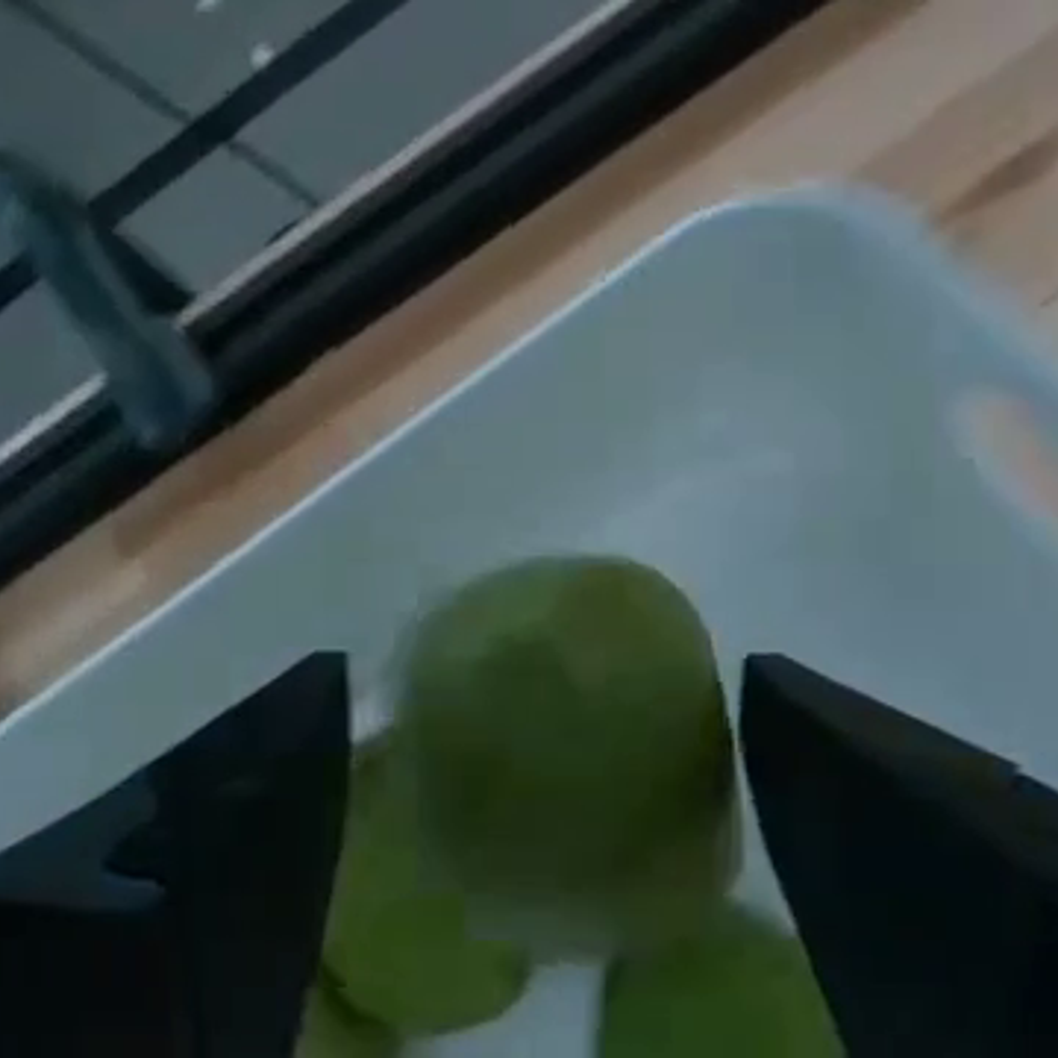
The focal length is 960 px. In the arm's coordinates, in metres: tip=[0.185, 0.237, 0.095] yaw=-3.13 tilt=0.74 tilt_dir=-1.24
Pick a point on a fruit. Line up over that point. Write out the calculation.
Fruit: pixel (715, 994)
Going straight down, the gripper lands at: (559, 703)
Offset right in the picture: about 0.011 m
Offset up in the picture: about -0.038 m
Picture right, in the arm's axes = (cos(yaw), sin(yaw)) = (cos(-3.13), sin(-3.13)) = (-1.000, -0.012)
Picture up, in the arm's axes = (-sin(yaw), cos(yaw)) = (0.012, -1.000)
Move = offset right * picture right + offset up * picture up = 0.011 * (-1.000, -0.012) + (-0.038) * (0.012, -1.000) = (-0.011, 0.038) m
New position = tip + move = (0.185, 0.237) + (-0.011, 0.038) = (0.174, 0.275) m
Distance to move = sqrt((-0.011)^2 + 0.038^2) = 0.040 m
Lined up to begin with (within 0.02 m)? 0.040 >= 0.02, so no
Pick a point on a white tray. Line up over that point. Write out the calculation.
White tray: pixel (806, 454)
Going straight down, the gripper lands at: (559, 703)
Offset right in the picture: about 0.038 m
Offset up in the picture: about 0.068 m
Picture right, in the arm's axes = (cos(yaw), sin(yaw)) = (cos(-3.13), sin(-3.13)) = (-1.000, -0.012)
Picture up, in the arm's axes = (-sin(yaw), cos(yaw)) = (0.012, -1.000)
Move = offset right * picture right + offset up * picture up = 0.038 * (-1.000, -0.012) + 0.068 * (0.012, -1.000) = (-0.037, -0.068) m
New position = tip + move = (0.185, 0.237) + (-0.037, -0.068) = (0.148, 0.169) m
Distance to move = sqrt((-0.037)^2 + (-0.068)^2) = 0.077 m
Lined up to begin with (within 0.02 m)? 0.077 >= 0.02, so no
